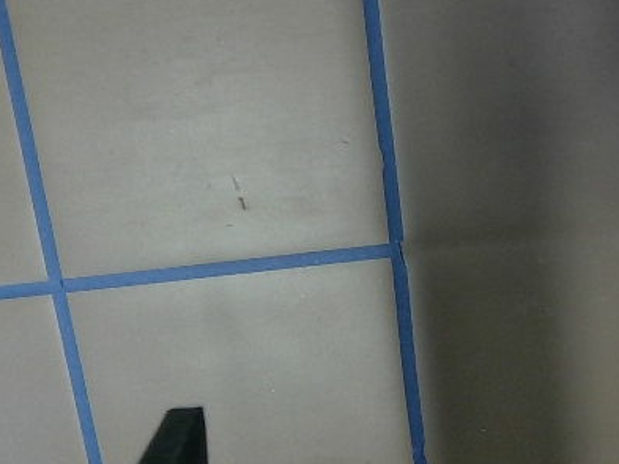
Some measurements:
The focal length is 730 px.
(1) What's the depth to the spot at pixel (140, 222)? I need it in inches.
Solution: 20.1 in
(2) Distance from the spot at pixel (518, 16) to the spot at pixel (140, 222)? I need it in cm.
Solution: 28.7 cm
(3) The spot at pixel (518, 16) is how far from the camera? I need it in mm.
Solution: 452 mm
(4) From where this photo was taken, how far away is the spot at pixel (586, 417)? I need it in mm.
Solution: 518 mm
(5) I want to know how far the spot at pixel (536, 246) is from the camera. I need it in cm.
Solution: 49.0 cm
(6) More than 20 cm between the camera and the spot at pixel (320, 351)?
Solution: yes
